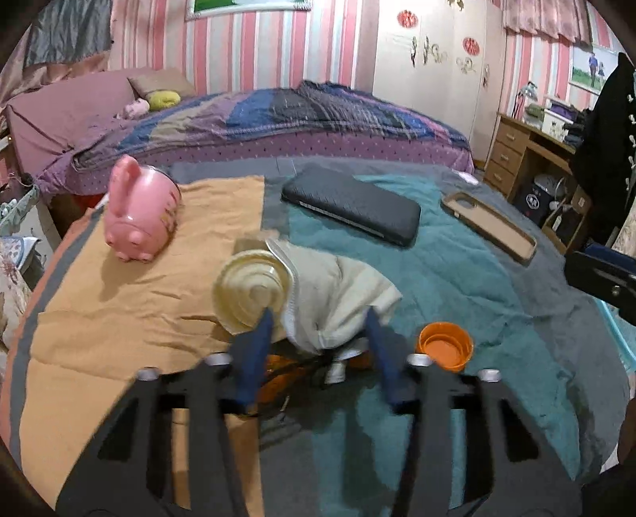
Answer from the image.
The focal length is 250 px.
Locate the crumpled white cloth with one point.
(338,286)
What's the straight distance from the black flat case at (353,205) over to the point at (199,271) in centimetres? A rough figure will do. Say it as you would aloud.
seventeen centimetres
Is the distance from the camera to the point at (498,308) smaller than the distance from the camera to the point at (458,77)? (yes/no)
yes
Find an orange cap and give the pixel.
(445,346)
Find a pink pig-shaped bank and give the pixel.
(139,210)
